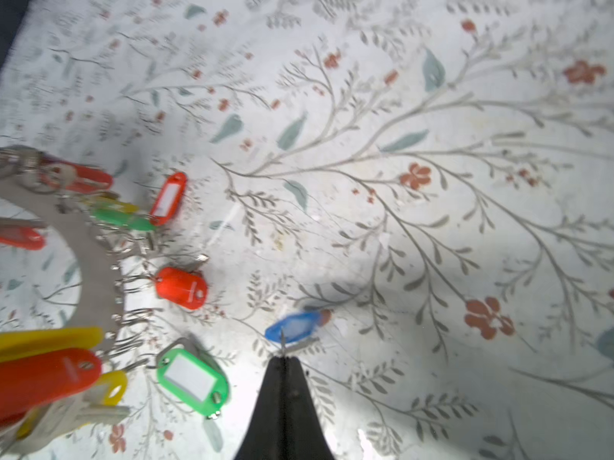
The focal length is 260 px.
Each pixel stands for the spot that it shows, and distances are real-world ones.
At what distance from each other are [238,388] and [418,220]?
0.473 ft

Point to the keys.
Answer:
[293, 326]

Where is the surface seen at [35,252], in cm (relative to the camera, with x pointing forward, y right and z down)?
(26.3, -30.4, 2.4)

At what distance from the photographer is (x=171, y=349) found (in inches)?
6.91

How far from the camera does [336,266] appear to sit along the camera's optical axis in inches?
6.25

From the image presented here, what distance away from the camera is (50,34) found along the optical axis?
1.263 ft

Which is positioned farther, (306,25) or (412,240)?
(306,25)

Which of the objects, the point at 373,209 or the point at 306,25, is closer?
the point at 373,209

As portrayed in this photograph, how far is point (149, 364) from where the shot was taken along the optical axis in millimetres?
185

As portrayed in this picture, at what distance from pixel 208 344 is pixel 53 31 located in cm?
55.9

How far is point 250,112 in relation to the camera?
20.7cm

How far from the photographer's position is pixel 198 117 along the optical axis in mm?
226

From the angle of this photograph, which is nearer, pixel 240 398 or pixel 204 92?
pixel 240 398

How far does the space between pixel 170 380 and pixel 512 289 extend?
0.205m

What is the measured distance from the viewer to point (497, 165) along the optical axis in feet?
0.475

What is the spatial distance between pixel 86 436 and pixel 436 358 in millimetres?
256

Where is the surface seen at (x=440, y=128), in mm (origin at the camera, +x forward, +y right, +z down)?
(158, 77, -56)

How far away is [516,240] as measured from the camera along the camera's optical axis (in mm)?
135
